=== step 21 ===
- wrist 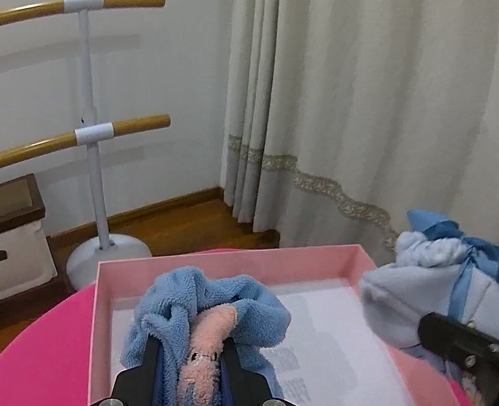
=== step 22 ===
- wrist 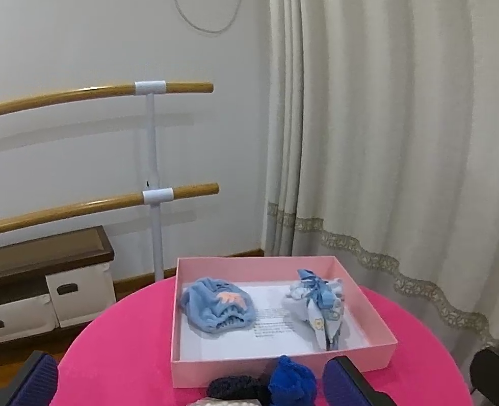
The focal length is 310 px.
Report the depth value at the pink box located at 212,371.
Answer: 12.7 inches
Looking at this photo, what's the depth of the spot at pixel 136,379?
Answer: 12.9 inches
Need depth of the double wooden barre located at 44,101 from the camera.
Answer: 38.7 inches
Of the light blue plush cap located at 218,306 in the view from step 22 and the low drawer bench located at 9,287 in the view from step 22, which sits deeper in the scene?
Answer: The low drawer bench
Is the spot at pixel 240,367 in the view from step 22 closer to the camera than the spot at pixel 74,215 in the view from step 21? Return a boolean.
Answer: True
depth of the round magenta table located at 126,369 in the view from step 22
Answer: 13.5 inches
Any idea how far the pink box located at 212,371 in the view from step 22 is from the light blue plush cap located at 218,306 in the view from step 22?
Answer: 5.5 inches
